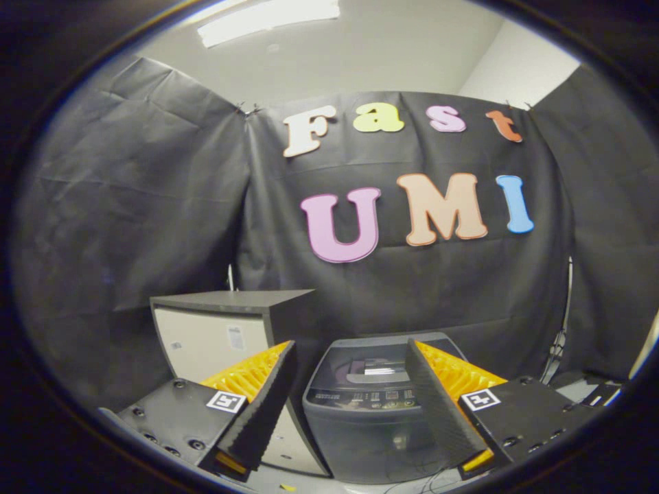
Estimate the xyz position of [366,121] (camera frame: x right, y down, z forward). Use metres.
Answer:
(0.149, -0.658, 0.859)

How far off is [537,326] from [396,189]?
90.0cm

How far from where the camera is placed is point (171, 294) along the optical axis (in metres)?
0.539

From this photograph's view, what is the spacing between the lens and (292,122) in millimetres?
925

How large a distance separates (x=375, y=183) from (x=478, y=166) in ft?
1.505

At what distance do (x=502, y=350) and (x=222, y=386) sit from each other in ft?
3.235

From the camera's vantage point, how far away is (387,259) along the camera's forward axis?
767mm

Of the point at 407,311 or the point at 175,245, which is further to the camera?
the point at 407,311

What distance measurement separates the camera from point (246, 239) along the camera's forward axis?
0.858 metres

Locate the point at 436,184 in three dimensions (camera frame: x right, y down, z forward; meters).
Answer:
(0.395, -0.276, 0.752)

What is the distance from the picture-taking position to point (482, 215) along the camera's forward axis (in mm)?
701

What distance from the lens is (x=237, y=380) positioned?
0.276 ft

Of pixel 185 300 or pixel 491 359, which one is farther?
pixel 491 359

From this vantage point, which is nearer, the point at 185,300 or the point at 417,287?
the point at 185,300

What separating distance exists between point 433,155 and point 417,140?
0.102 m

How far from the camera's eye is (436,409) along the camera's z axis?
64mm

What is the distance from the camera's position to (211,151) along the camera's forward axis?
0.734 metres

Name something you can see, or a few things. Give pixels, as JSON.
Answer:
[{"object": "long rectangular light", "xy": [268, 18]}]
